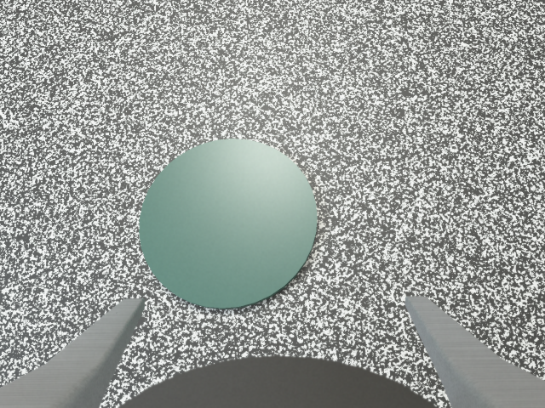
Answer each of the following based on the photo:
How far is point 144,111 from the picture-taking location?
0.908ft

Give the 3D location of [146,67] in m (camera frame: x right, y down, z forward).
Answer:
(-0.073, -0.079, 0.288)

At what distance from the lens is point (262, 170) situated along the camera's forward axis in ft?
0.831

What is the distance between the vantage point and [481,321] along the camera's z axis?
0.221m

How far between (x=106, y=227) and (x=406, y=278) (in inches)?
5.96

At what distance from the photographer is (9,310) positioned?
0.242 metres

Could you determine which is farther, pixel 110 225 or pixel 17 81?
pixel 17 81

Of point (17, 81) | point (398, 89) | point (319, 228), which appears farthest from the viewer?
point (17, 81)

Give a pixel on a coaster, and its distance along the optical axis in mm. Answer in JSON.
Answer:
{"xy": [228, 223], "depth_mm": 244}

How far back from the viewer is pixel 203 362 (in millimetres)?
225

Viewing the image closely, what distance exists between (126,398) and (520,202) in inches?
8.21

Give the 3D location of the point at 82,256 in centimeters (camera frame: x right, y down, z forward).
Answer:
(-9.5, 2.6, 24.9)

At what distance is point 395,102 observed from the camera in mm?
266

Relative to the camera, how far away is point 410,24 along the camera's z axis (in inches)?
11.17

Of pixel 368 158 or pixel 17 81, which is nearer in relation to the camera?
pixel 368 158

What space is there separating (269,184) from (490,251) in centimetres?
11.2

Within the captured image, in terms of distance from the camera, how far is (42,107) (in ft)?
0.930

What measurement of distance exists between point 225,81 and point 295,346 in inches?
5.92
